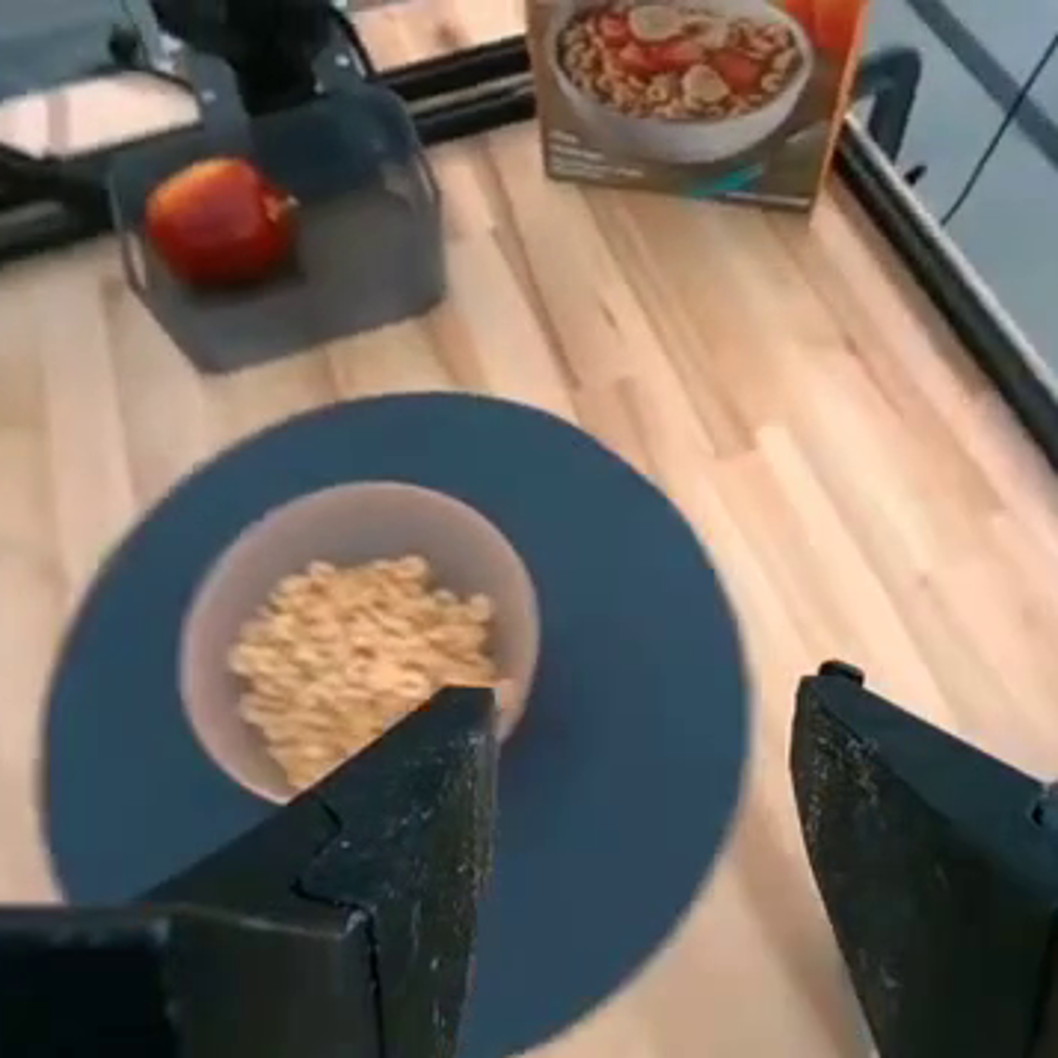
farther from lens, the fruit seen at <220, 211> or the translucent pink bowl - The fruit.
the fruit seen at <220, 211> - width - 0.092 m.
